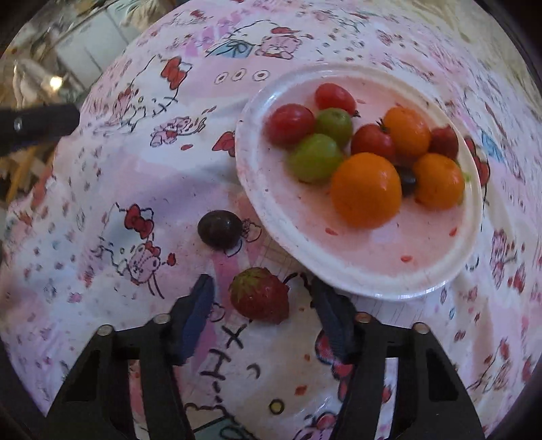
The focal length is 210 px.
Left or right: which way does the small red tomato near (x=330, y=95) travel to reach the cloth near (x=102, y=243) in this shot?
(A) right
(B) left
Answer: B
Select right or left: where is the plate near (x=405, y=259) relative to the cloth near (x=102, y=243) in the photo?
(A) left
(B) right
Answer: B
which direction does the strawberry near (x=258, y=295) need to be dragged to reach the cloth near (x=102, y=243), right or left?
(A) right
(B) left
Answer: B
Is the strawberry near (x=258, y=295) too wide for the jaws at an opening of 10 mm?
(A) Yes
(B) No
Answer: A
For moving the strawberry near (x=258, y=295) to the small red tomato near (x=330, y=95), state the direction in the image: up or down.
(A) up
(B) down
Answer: A
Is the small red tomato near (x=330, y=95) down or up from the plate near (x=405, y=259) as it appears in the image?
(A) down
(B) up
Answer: B
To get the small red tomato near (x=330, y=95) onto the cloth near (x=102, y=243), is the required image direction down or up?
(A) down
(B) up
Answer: A
